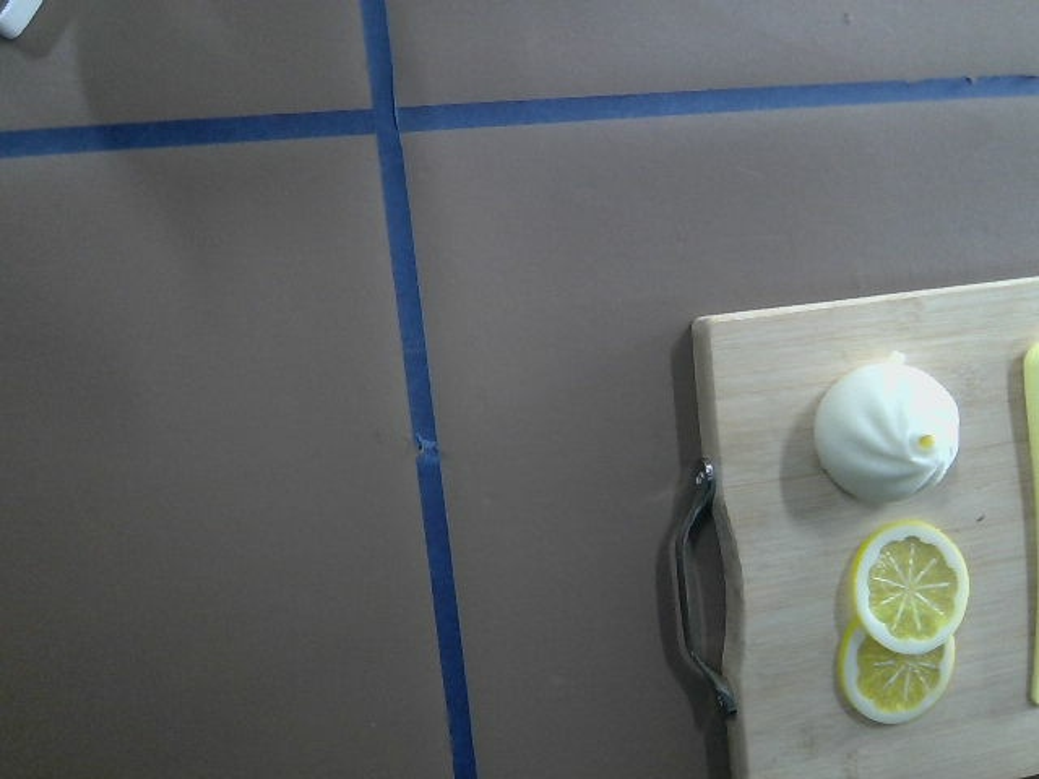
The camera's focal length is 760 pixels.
Can the hand, opened 10 centimetres, get around the bun located at (885, 429)?
(A) Yes
(B) No
=> A
